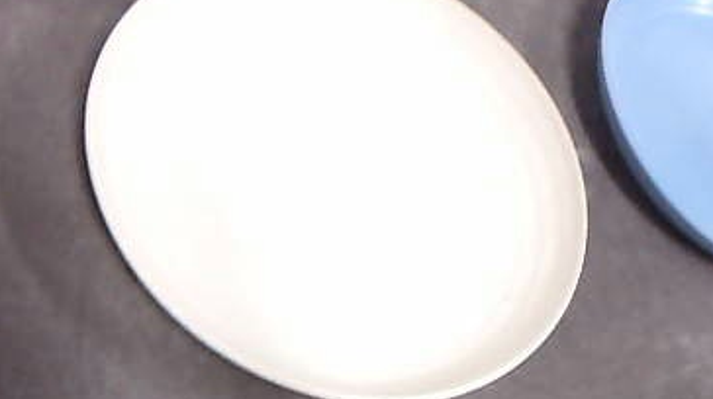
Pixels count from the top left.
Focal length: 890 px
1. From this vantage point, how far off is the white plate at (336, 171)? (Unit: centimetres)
The camera is 37.0 centimetres from the white plate at (336, 171).
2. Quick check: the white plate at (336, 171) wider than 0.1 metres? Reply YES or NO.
YES.
